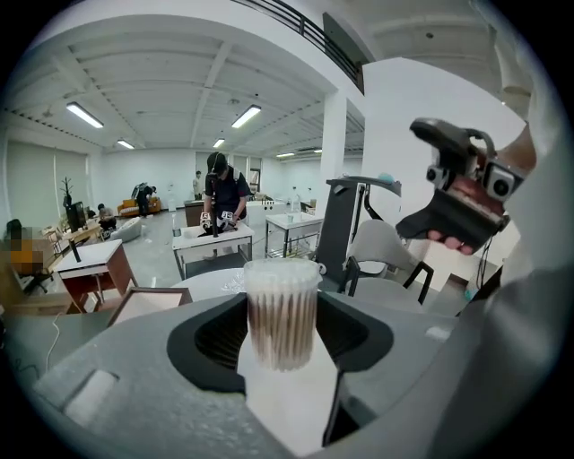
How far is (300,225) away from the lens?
1.650 meters

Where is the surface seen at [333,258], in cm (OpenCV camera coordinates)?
(52.1, 33.8, 137.9)

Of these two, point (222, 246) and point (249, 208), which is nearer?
point (222, 246)

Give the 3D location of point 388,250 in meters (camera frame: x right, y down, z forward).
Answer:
(0.691, 0.156, 0.760)

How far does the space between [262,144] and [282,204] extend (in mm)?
2802

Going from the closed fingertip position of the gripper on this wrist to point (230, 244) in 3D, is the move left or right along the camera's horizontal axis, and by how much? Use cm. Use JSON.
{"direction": "left", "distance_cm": 49.3}

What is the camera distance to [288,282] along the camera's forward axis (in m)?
0.091

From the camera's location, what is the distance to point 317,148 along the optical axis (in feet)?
15.892

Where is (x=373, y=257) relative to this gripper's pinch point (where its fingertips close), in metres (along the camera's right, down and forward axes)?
(0.584, 0.151, 0.683)

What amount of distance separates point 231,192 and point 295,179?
16.222 feet

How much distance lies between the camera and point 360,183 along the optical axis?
1.064 metres

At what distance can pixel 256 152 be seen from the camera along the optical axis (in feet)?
16.777

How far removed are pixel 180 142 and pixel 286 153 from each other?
428.2 centimetres

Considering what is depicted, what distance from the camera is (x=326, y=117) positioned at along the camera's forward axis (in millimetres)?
1614

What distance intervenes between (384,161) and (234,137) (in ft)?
15.790

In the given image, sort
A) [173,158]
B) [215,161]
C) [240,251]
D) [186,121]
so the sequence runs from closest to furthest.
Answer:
[215,161] < [240,251] < [186,121] < [173,158]

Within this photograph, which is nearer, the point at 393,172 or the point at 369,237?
the point at 369,237

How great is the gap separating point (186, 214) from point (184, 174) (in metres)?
3.328

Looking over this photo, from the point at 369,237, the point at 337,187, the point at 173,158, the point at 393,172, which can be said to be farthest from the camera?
the point at 173,158

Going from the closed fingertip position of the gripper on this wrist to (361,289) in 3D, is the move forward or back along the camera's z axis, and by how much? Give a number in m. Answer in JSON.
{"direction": "forward", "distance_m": 0.568}

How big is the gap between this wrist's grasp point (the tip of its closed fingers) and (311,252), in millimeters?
2000

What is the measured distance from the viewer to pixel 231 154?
4.937m

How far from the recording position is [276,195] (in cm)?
588.4

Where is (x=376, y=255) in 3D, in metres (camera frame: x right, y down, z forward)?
(0.609, 0.186, 0.788)

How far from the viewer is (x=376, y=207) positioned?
104.8 centimetres

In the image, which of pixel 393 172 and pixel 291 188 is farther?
pixel 291 188

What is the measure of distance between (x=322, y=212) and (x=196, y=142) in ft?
17.532
